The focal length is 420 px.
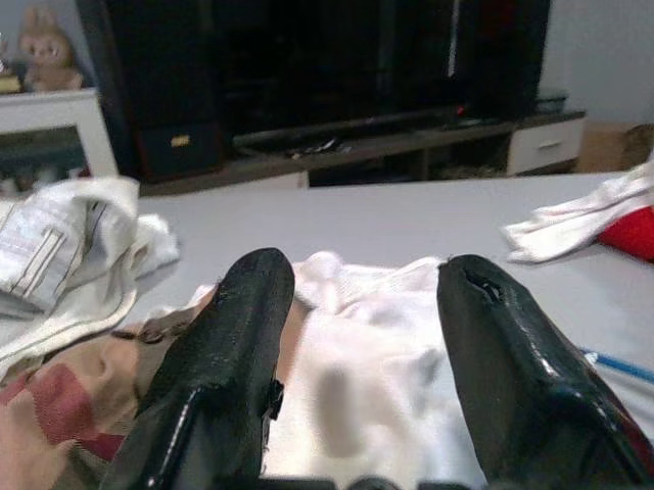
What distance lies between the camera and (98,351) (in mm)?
176

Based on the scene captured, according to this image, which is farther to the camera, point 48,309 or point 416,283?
point 416,283

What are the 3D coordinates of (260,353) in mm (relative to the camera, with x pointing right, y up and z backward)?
(-12, -19, -70)

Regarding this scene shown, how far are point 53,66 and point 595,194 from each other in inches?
53.52

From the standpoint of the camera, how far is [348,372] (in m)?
0.168

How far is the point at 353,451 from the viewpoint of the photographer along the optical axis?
0.515 ft

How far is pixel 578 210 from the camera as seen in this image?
0.443 m

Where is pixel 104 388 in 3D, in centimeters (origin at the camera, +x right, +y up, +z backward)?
(-8.7, -5.6, -15.9)

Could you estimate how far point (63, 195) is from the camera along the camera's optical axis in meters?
0.327

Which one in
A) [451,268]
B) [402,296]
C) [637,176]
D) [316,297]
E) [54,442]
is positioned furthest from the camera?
[637,176]

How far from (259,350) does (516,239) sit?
0.416 m

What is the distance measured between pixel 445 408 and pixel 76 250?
0.294 meters

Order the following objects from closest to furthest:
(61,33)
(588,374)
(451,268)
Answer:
1. (588,374)
2. (451,268)
3. (61,33)

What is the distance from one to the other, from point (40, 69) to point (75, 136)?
0.299m

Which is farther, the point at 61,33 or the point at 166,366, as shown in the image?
the point at 61,33

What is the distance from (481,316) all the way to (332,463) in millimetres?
108

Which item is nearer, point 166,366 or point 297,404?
point 166,366

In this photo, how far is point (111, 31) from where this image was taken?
1022mm

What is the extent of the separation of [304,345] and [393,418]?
5.2 cm

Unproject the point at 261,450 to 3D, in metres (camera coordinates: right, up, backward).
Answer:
(-0.013, -0.040, -0.080)

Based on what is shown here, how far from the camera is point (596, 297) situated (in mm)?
333

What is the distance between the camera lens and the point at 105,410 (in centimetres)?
15.5

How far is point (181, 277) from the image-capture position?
42.5 cm
